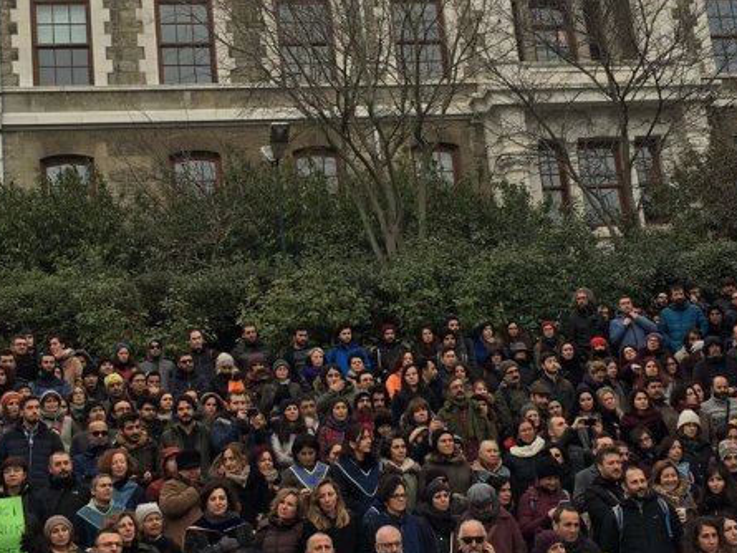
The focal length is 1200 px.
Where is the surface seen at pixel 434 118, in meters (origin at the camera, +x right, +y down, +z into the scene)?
(1.54, -3.67, 27.69)

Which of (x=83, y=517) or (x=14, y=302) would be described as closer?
(x=83, y=517)

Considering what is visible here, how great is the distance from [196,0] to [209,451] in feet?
64.2

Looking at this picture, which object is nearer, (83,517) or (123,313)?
(83,517)

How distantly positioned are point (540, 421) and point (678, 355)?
422 centimetres

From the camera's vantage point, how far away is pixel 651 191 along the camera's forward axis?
2590 centimetres

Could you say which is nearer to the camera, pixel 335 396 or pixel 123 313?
pixel 335 396

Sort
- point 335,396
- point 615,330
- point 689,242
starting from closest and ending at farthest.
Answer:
point 335,396 → point 615,330 → point 689,242

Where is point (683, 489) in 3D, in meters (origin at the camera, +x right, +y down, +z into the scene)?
(2.74, 1.85, 10.41)

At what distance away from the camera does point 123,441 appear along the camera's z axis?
11704 millimetres

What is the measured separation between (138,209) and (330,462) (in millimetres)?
14079

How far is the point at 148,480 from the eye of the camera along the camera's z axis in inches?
429

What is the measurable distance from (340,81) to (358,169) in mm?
1902

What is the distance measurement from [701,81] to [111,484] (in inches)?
867

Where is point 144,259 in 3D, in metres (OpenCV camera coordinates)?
(-4.37, -0.34, 23.33)

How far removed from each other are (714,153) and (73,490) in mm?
18418

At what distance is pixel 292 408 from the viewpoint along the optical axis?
1232 centimetres

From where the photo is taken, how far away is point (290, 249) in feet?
78.3

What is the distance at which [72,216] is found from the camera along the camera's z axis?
924 inches

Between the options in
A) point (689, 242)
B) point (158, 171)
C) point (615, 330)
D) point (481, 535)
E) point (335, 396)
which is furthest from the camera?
point (158, 171)

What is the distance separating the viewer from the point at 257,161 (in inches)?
1111

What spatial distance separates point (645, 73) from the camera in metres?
25.0

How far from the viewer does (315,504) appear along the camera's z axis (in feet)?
31.1
